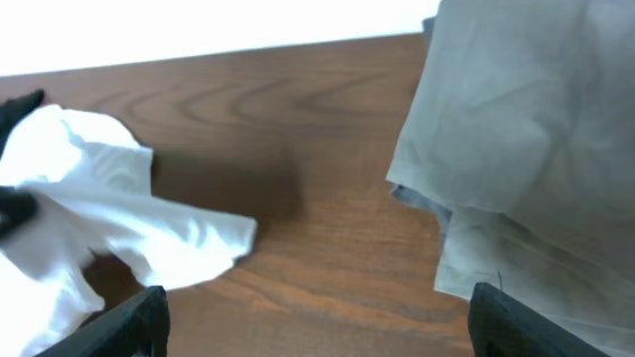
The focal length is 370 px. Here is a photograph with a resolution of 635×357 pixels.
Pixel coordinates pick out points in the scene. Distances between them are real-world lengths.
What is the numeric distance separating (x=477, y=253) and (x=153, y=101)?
1.687 feet

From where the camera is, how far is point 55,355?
0.199 ft

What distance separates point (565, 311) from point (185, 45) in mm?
586

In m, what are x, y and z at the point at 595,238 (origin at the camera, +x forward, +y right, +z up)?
(0.221, 0.167, -0.036)

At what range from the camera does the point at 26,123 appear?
633mm

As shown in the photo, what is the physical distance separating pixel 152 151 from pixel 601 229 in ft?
1.64

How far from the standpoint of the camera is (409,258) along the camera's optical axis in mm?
333

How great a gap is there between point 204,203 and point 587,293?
37.3cm

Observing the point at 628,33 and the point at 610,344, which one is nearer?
the point at 610,344

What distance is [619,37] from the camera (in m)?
0.27

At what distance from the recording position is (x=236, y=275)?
15.07 inches

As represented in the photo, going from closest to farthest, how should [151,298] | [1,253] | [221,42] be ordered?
1. [151,298]
2. [1,253]
3. [221,42]

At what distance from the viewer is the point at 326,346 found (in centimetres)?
32.1

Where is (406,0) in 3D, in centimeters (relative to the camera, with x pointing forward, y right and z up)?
(42.7, 10.3, 20.5)

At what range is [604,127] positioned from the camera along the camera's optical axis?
0.834 ft

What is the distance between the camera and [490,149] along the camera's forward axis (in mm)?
268

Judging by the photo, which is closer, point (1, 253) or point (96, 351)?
point (96, 351)

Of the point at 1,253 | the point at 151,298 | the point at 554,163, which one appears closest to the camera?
the point at 151,298

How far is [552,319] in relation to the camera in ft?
0.74

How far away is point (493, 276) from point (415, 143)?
120 mm

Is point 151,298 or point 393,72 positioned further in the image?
point 393,72

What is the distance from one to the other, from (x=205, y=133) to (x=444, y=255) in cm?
35.4

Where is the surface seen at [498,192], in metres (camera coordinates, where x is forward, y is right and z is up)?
(0.251, 0.122, -0.010)
